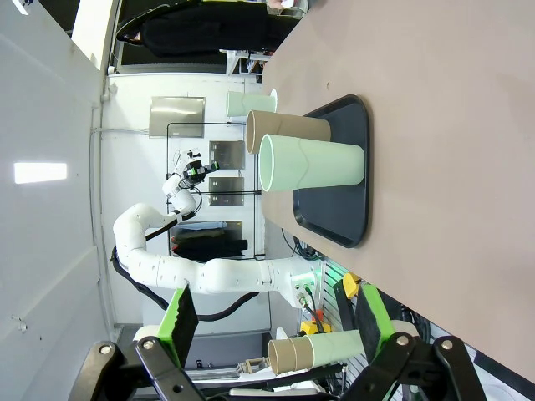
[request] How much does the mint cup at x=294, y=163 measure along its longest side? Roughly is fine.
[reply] roughly 0.17 m
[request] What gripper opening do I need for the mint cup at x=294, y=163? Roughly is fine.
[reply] roughly 0.07 m
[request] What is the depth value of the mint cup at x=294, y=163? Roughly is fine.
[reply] roughly 0.42 m
